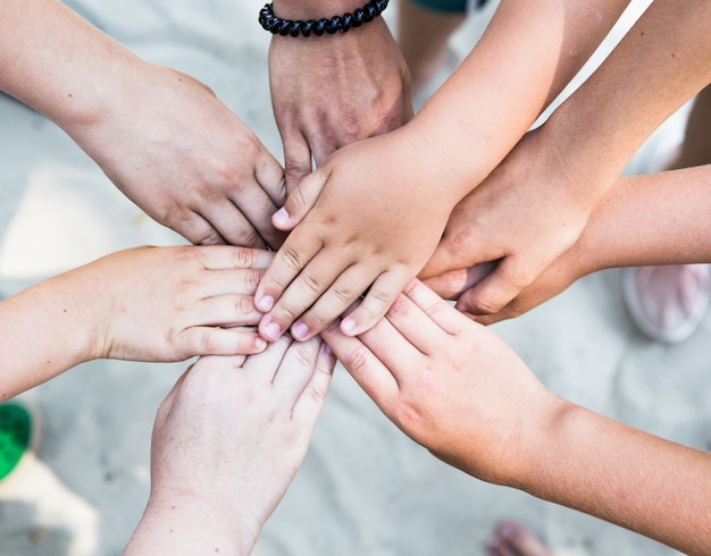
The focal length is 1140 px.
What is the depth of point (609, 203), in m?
0.825
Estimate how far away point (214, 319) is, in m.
0.809
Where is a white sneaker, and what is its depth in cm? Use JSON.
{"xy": [668, 298], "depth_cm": 106.5}
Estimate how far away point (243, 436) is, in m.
0.783
